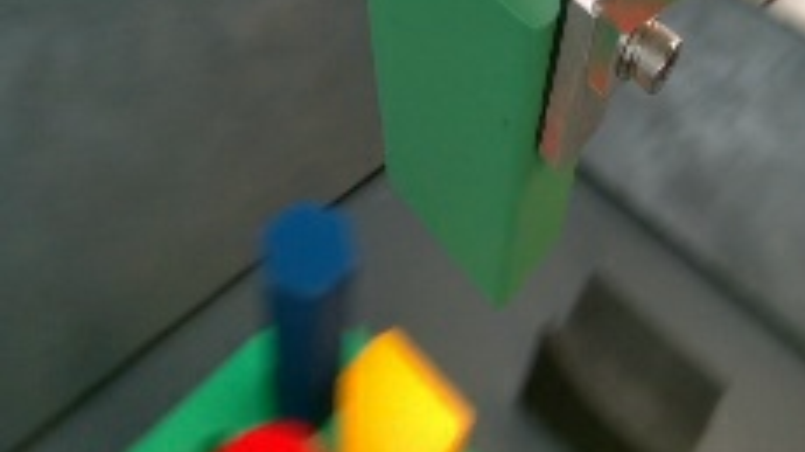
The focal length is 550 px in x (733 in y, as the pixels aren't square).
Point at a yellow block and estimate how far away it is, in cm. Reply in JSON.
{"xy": [407, 429], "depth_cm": 28.6}
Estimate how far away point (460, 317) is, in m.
0.46
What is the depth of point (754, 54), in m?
0.55
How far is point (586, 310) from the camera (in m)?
0.46
